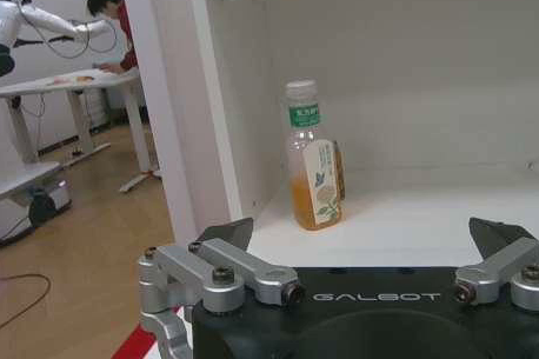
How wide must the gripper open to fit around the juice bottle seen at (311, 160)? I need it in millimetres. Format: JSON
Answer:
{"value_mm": 64}
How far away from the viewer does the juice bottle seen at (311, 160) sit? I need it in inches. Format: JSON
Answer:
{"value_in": 24.2}
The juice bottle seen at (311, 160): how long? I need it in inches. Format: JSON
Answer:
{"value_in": 8.1}
